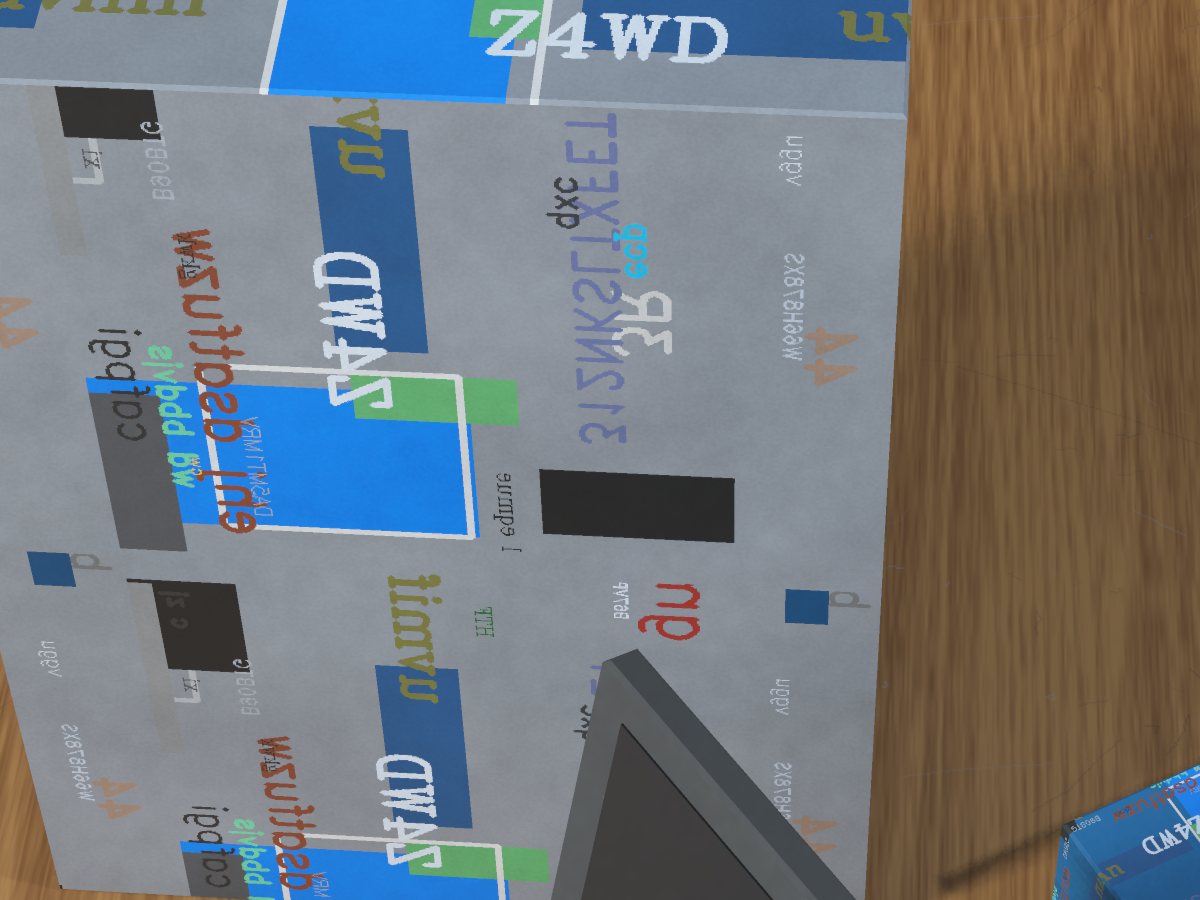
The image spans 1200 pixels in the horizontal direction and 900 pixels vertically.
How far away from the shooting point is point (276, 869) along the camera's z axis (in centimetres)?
83.5

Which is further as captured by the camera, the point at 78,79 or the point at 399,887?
the point at 399,887

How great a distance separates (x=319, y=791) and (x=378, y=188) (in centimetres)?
20.0

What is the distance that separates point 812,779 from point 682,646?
0.180ft

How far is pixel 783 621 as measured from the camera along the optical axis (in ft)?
2.450

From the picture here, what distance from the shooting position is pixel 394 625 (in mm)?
759

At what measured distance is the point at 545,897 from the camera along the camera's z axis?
834mm

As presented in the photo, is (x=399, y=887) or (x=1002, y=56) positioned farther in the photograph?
(x=1002, y=56)

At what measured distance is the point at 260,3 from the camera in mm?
658

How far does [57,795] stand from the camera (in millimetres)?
820

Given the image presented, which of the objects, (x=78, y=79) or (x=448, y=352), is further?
(x=448, y=352)

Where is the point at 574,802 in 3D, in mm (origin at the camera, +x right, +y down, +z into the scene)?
(-5, 68, 674)

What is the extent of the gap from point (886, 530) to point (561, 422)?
0.760 feet

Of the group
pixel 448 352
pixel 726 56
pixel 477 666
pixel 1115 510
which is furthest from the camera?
pixel 1115 510

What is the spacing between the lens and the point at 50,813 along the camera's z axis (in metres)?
0.825

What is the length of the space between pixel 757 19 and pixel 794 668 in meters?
0.168

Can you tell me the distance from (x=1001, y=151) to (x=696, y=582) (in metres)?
0.311

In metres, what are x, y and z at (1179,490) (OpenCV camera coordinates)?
(0.154, 0.011, 0.925)

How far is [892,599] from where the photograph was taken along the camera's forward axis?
2.964ft

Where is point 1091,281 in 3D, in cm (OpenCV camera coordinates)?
(13.8, -4.7, 97.7)

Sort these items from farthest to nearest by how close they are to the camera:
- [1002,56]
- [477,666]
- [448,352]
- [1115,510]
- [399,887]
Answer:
[1002,56] → [1115,510] → [399,887] → [477,666] → [448,352]

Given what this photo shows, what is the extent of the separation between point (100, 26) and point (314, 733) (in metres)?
0.201

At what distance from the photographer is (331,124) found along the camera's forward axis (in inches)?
25.47
